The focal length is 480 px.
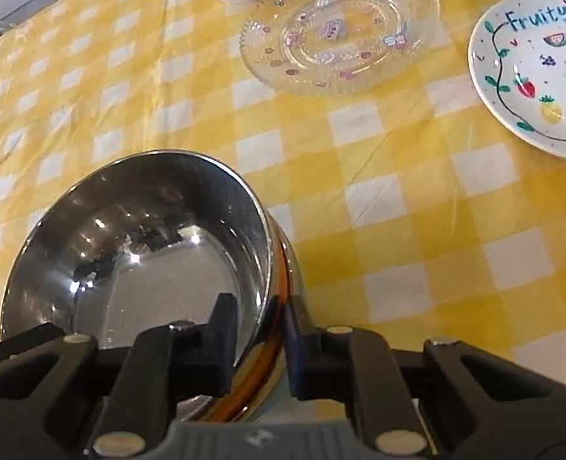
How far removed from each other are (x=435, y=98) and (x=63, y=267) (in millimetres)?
230

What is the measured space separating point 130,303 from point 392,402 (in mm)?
143

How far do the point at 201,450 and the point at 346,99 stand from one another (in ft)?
0.902

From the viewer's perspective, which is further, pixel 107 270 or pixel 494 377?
pixel 107 270

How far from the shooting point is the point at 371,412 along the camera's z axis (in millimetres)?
67

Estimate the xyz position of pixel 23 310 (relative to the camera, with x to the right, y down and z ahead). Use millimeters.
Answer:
(-105, 35, 174)

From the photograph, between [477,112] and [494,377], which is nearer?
[494,377]

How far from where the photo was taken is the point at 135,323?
0.605 ft

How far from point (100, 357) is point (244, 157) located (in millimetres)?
233

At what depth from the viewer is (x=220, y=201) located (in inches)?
7.03

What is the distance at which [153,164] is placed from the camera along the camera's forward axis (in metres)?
0.184

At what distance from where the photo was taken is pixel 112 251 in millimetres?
197

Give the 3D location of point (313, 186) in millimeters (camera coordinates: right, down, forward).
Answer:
(18, -26, 283)

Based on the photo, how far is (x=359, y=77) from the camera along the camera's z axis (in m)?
0.306

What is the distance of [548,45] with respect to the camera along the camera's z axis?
25.7 cm

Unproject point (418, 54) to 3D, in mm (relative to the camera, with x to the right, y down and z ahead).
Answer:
(92, -116, 298)

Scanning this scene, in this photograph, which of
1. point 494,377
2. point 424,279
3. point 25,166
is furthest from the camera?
point 25,166

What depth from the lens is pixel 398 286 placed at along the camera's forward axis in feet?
0.785

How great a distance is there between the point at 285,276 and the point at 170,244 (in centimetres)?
7.1

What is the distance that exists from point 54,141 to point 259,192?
22.3cm

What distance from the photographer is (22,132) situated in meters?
0.422

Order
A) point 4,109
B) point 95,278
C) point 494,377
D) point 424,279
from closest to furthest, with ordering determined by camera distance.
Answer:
point 494,377, point 95,278, point 424,279, point 4,109

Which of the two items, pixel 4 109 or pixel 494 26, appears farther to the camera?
pixel 4 109
